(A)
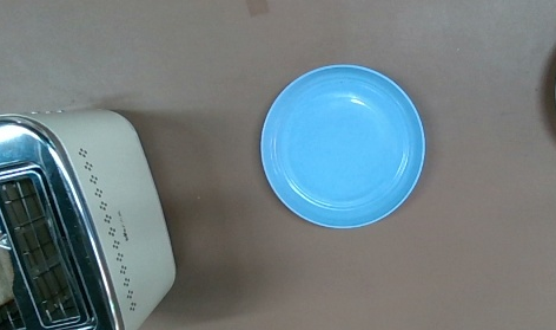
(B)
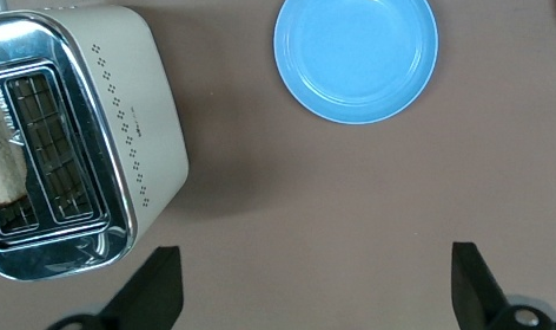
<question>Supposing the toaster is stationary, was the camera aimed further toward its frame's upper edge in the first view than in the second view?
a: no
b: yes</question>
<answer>b</answer>
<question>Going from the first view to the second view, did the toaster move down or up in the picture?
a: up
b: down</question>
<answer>a</answer>
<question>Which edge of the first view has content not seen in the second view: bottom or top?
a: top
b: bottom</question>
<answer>a</answer>
